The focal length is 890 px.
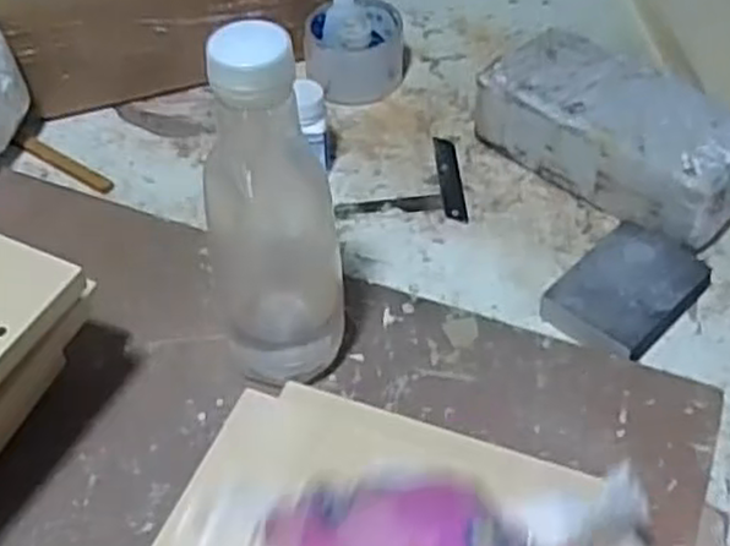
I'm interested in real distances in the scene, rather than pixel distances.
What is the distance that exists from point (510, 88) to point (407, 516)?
0.417m

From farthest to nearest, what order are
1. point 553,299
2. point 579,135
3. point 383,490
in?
point 579,135
point 553,299
point 383,490

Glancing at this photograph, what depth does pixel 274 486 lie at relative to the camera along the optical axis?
400 mm

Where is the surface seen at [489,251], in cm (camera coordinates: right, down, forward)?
(9.1, -1.6, 65.5)

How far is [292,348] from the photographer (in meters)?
0.533

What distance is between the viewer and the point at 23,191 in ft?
2.257

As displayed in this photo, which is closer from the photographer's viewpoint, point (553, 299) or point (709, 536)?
point (709, 536)

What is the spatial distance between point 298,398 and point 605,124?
0.312 m

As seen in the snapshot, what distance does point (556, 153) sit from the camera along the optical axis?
0.679 meters

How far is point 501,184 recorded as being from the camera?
2.315 ft

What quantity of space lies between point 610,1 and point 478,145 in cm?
26.0

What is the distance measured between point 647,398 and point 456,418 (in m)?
0.117

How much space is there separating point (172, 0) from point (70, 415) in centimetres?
37.8

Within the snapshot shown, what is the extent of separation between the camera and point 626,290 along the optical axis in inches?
23.29

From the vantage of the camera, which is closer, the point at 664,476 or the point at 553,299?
the point at 664,476

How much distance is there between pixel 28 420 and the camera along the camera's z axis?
520 millimetres

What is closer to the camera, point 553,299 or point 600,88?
point 553,299

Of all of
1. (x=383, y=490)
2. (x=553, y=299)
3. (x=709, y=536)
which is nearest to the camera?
(x=383, y=490)

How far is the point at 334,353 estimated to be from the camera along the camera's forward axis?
55.3 cm

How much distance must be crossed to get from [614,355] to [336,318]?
0.179m

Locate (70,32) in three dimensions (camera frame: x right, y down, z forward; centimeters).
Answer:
(-24.5, -20.1, 73.2)

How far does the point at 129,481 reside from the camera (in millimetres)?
512

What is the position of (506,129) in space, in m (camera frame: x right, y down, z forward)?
(0.112, -0.114, 0.704)
